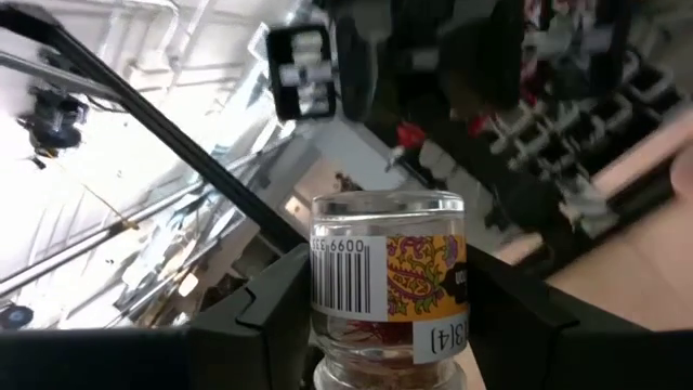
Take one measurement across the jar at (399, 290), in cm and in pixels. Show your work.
Actual size ≈ 3.7 cm
Edges: (312, 290), (466, 290)
Apparent size = 466 - 312 = 154 px
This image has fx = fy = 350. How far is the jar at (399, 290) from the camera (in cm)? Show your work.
Depth = focal length × actual size / apparent size = 350 × 3.7 / 154 = 8.4 cm
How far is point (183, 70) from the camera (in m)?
3.384
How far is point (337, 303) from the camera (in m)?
0.083
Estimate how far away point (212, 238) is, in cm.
510.7
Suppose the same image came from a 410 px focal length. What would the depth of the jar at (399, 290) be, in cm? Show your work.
Depth = focal length × actual size / apparent size = 410 × 3.7 / 154 = 9.9 cm
